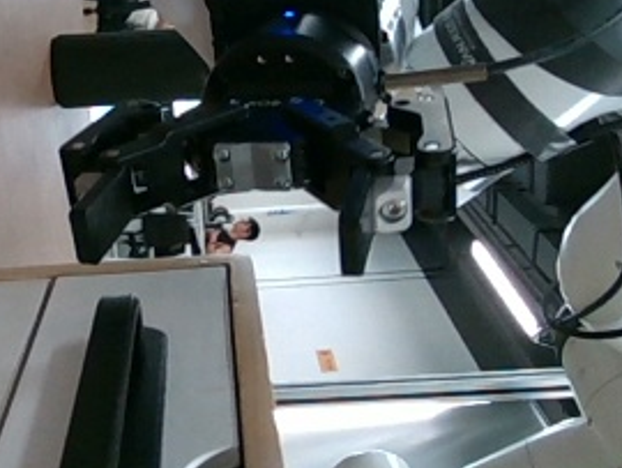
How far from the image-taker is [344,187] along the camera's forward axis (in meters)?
0.402

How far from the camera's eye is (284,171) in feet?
1.359

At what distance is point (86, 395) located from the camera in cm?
26.2

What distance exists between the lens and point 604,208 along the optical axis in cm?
69.8

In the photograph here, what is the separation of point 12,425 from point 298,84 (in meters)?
0.193

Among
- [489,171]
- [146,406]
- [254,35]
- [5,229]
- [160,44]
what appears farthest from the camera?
[160,44]

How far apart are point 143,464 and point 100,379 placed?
28 mm

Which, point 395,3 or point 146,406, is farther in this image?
point 395,3

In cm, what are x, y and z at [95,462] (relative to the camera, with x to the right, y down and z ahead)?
(-5.7, 6.0, 23.4)

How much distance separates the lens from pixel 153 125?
40.6 cm

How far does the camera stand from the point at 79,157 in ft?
1.331

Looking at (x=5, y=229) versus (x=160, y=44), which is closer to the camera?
(x=5, y=229)

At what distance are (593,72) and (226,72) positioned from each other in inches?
9.16

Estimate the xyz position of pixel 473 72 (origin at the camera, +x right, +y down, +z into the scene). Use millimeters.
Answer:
(84, -86, 488)

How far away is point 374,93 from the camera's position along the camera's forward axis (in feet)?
1.402

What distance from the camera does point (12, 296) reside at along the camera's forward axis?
1.268 ft

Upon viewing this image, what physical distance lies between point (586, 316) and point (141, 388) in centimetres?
48.1

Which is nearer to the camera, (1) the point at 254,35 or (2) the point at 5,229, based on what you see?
(1) the point at 254,35

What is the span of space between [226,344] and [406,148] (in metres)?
0.162

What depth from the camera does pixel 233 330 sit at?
0.356 meters

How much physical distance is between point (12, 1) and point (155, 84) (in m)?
0.223

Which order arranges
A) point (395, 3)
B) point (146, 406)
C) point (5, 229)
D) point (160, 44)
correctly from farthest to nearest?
1. point (160, 44)
2. point (5, 229)
3. point (395, 3)
4. point (146, 406)

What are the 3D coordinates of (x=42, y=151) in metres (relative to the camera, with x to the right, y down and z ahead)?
(-0.306, -0.094, 0.987)
